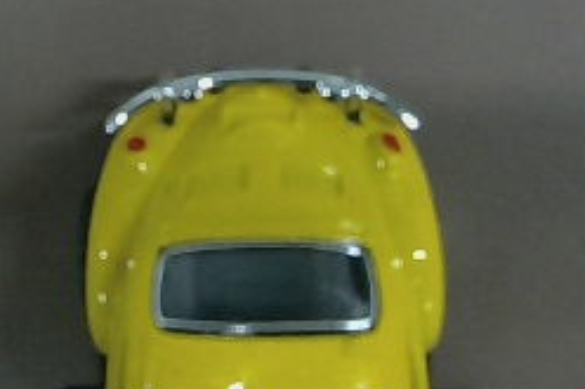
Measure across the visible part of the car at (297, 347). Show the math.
Physical span ≈ 4.2 cm
Edge pixels: (97, 347), (432, 347)
Apparent span = 432 - 97 = 335 px
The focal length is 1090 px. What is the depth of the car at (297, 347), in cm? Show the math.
Depth = focal length × physical span / apparent span = 1090 × 4.2 / 335 = 13.7 cm
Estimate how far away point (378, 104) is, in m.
0.15
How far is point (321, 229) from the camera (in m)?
0.13
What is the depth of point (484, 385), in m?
0.16
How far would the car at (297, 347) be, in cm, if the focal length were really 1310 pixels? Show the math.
Depth = focal length × physical span / apparent span = 1310 × 4.2 / 335 = 16.4 cm
